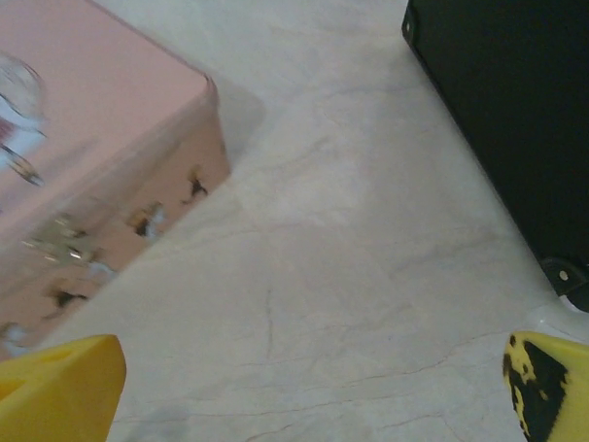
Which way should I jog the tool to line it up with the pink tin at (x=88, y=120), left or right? left
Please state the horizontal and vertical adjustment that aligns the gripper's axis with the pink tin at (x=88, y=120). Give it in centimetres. left 12.2, up 2.5
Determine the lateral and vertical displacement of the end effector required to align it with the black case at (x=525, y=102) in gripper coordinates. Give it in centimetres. right 13.8, up 2.7
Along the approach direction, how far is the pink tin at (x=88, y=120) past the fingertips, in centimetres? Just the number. 14.0
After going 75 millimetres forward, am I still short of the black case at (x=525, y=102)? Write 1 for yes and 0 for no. 1
